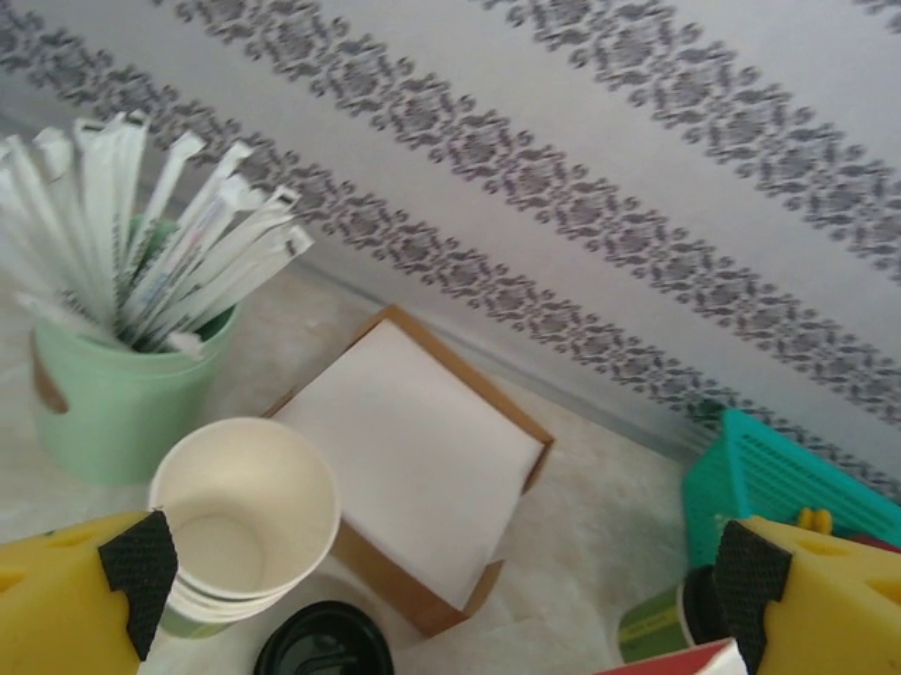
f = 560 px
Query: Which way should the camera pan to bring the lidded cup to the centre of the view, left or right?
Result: right
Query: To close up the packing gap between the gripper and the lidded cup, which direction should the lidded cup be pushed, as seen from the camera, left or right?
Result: left
